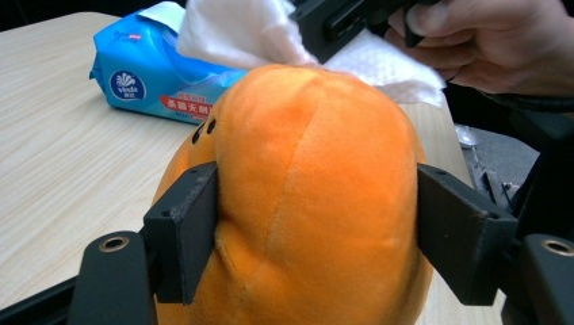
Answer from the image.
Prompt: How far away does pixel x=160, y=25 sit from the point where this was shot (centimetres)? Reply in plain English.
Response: The distance between the lens and pixel x=160, y=25 is 26.6 cm.

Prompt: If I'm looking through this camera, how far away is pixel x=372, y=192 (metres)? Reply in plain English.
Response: From where the picture was taken, pixel x=372, y=192 is about 0.075 m away.

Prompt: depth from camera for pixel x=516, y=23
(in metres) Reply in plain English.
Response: Relative to the camera, pixel x=516, y=23 sits at a depth of 0.152 m.

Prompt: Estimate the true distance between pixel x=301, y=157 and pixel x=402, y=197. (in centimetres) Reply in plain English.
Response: Taking depth into account, pixel x=301, y=157 and pixel x=402, y=197 are 3.0 cm apart.

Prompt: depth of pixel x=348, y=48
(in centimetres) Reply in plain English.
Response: The camera is separated from pixel x=348, y=48 by 12.5 cm.

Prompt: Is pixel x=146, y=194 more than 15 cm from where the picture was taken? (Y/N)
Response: Y

